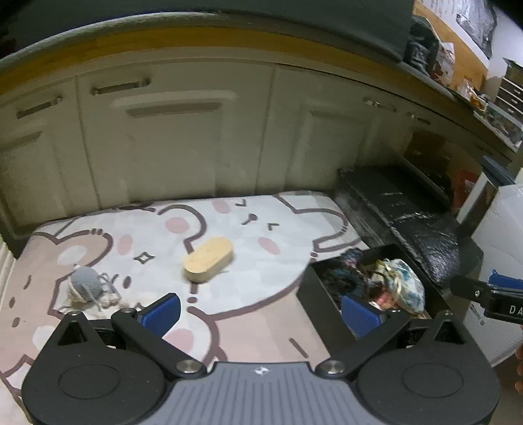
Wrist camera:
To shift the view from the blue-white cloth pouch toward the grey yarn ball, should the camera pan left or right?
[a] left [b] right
a

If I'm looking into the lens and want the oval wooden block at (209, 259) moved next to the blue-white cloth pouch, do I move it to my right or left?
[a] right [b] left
b

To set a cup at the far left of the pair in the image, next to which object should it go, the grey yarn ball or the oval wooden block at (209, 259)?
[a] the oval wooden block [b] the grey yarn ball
b

